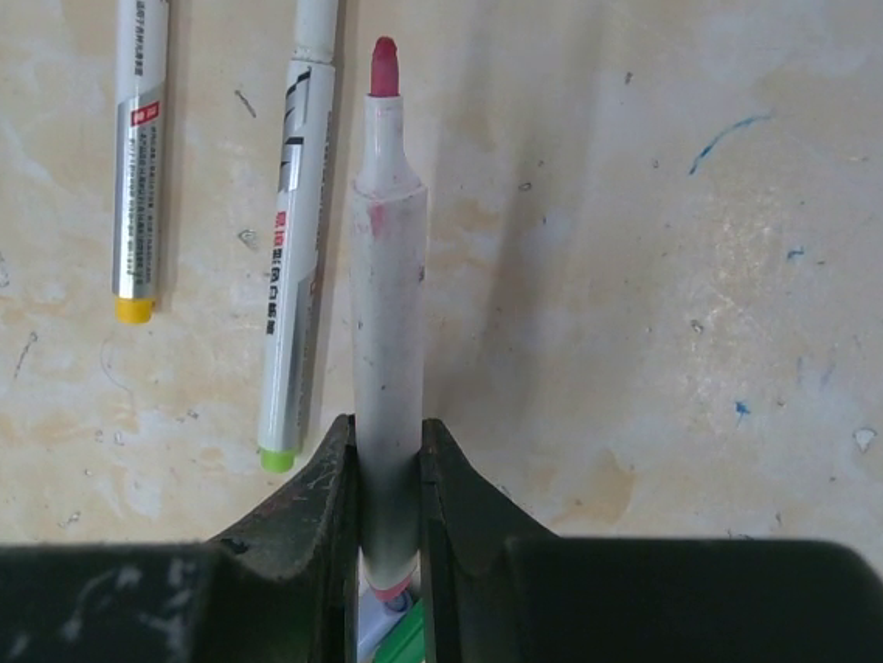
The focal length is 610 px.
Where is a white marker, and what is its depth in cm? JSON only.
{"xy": [311, 69], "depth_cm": 12.6}
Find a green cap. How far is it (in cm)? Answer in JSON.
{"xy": [401, 652], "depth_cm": 16.9}
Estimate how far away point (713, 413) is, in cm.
13.8
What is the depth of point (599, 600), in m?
0.03
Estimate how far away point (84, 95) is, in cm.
14.8
